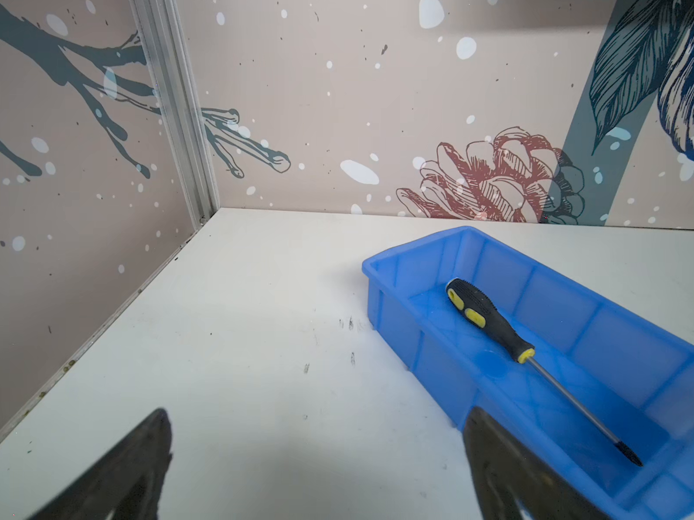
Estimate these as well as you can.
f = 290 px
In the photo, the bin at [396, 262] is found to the right of the gripper.
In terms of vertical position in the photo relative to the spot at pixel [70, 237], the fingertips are further down.
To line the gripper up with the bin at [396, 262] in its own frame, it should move 7.4 centimetres to the right and 3.9 centimetres down.
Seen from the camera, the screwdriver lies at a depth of 24.6 centimetres.
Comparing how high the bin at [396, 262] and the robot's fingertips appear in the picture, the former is higher.
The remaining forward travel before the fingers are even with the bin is 17.2 centimetres.
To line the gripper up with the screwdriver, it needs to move 14.8 centimetres to the right.
